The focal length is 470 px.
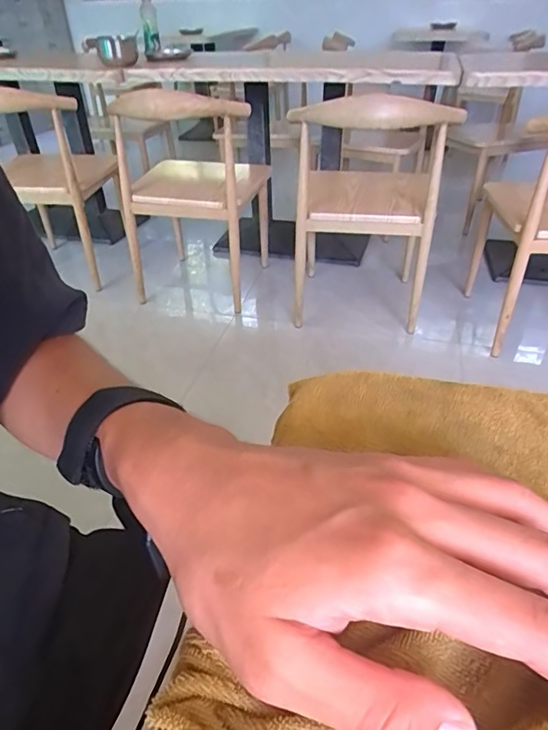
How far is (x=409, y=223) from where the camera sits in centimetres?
142.9

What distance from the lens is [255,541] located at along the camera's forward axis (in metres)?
0.157

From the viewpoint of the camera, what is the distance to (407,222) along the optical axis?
1433mm

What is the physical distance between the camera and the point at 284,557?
0.149 m

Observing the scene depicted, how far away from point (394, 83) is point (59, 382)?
1.770m

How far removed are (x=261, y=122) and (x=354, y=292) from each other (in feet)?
3.161

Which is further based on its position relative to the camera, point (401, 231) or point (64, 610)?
point (401, 231)

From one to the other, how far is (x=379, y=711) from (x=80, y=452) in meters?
0.172

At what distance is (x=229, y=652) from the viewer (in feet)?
0.488

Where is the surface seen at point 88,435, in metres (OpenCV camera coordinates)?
(-0.093, 0.035, 0.237)

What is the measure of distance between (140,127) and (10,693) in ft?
8.869

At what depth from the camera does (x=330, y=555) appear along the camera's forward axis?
5.71 inches

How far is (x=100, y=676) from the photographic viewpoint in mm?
353

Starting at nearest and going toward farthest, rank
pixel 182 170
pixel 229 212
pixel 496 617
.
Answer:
pixel 496 617 < pixel 229 212 < pixel 182 170

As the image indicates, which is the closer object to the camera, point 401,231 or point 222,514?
point 222,514

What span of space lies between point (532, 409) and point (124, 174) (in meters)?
1.675

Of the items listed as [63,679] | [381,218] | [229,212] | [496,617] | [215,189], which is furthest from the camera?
[215,189]

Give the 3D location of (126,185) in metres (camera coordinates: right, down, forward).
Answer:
(-0.515, -0.625, 1.654)

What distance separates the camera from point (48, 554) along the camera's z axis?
37.4 centimetres

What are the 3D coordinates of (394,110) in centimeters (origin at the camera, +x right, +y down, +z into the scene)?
(29.9, -63.2, 118.0)

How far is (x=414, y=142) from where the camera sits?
92.89 inches

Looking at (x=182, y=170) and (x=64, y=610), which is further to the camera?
(x=182, y=170)

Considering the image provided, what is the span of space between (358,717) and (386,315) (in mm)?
1666
